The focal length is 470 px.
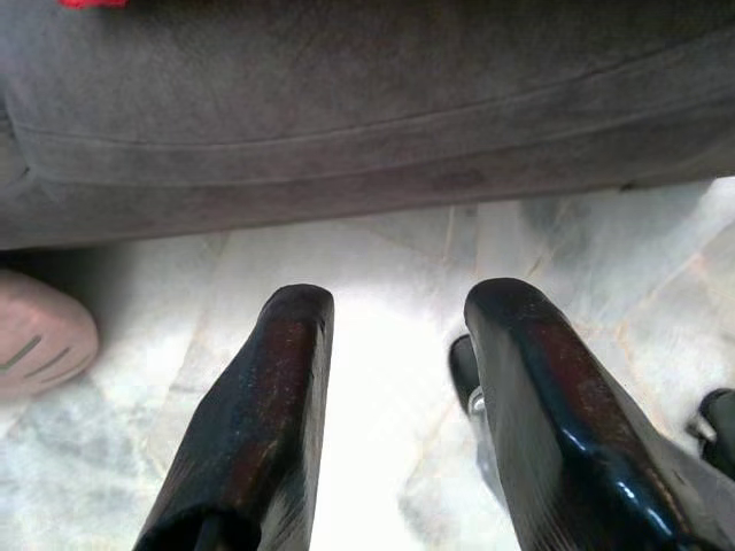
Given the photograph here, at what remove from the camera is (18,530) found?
748 millimetres

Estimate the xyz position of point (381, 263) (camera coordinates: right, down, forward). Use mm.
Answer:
(16, -19, 666)

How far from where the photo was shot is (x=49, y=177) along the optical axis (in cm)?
34.0

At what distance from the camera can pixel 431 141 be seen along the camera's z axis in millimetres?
288

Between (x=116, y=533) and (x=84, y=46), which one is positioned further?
(x=116, y=533)

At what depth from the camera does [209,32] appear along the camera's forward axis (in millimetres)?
259

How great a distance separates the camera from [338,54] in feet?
0.840

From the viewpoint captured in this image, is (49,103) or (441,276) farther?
(441,276)

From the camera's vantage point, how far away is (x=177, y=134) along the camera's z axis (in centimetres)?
29.8

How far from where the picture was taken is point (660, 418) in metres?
0.587

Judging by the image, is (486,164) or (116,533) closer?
(486,164)

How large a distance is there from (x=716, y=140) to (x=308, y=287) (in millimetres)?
321

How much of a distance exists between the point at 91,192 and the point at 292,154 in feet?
0.555

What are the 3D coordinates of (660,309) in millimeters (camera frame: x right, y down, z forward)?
(376, 42, 596)

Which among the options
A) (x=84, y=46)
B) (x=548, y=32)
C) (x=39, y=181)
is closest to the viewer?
(x=548, y=32)

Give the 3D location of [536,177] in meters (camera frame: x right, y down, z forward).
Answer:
(0.125, -0.075, 0.348)

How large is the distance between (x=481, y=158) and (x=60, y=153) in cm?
28.9

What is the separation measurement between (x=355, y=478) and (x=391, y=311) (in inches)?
9.28

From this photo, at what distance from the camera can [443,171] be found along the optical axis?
326 millimetres

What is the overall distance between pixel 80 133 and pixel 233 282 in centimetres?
41.7

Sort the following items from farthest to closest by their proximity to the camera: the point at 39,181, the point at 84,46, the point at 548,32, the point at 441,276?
the point at 441,276 > the point at 39,181 > the point at 84,46 > the point at 548,32

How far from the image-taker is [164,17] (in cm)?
26.0

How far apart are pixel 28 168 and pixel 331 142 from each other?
22.8 centimetres
